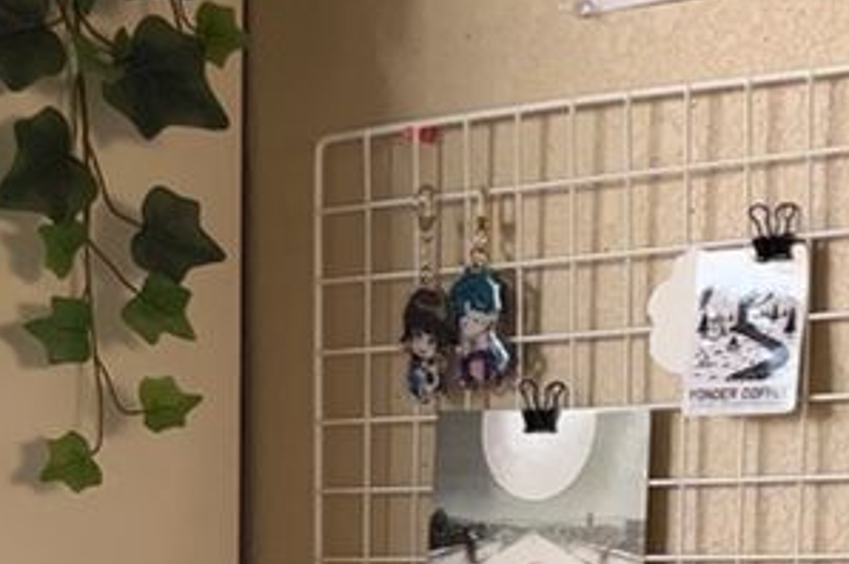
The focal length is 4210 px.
Query: camera to the anime charm keychain at (x=480, y=314) distance pls
Result: That's 6.5 feet.
Query: Work out how far the hanging photo card at (x=537, y=511) is from the camera's viewpoint.
Result: Somewhere near 6.4 feet.
Query: What's the range from the camera to the wire grid panel at (x=725, y=488)?
Result: Approximately 6.2 feet.
Query: Let me know the depth of the spot at (x=52, y=417).
Result: About 6.6 feet.
Query: Find the distance between the spot at (x=779, y=149) and the camera.
Result: 6.1 feet.
Query: Camera distance of the spot at (x=696, y=252)?
Result: I'd say 6.2 feet.
